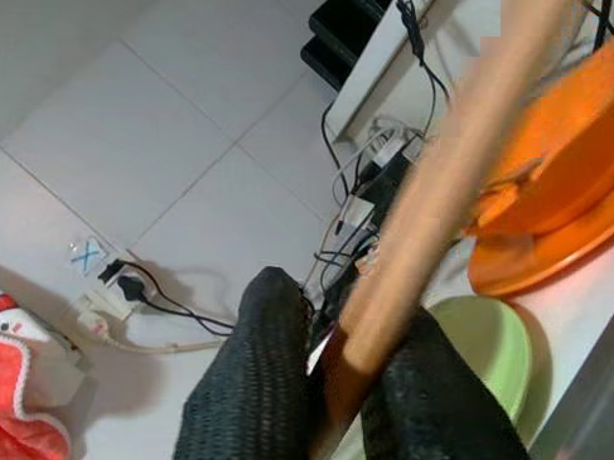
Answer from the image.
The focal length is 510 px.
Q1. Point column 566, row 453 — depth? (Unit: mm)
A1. 199 mm, roughly.

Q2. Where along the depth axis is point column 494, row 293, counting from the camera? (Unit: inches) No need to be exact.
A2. 14 in or so.

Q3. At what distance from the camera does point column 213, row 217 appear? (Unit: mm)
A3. It's 853 mm away.

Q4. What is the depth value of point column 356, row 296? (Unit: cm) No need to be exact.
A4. I'd estimate 8 cm.

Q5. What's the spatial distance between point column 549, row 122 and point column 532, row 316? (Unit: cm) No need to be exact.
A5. About 19 cm, straight-line.

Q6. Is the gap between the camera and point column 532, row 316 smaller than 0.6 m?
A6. yes

